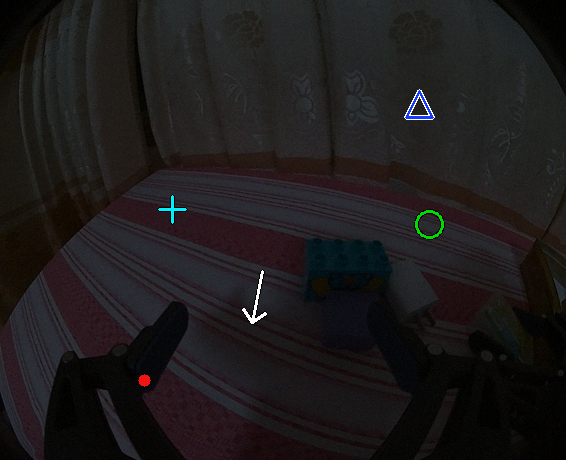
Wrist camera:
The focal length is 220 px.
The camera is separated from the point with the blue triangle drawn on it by 21.2 cm.
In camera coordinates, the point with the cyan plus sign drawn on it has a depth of 29.0 cm.
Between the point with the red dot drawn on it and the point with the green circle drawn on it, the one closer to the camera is the point with the red dot drawn on it.
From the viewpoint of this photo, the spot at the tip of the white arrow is 15.6 cm away.
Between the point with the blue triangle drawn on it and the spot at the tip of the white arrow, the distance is 34.7 cm.
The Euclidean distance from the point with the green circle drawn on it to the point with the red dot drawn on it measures 32.0 cm.
